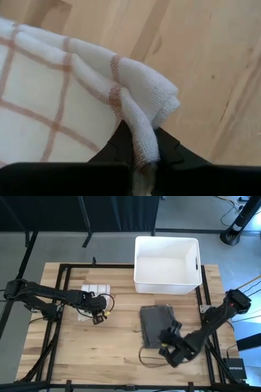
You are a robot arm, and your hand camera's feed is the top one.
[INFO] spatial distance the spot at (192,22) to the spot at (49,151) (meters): 0.188
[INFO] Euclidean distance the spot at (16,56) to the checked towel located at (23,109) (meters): 0.054
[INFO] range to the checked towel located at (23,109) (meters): 0.170
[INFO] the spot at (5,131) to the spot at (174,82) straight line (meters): 0.178
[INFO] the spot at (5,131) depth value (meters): 0.170
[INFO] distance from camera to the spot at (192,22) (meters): 0.174
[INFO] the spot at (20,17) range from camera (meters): 0.178
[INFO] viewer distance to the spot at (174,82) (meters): 0.173
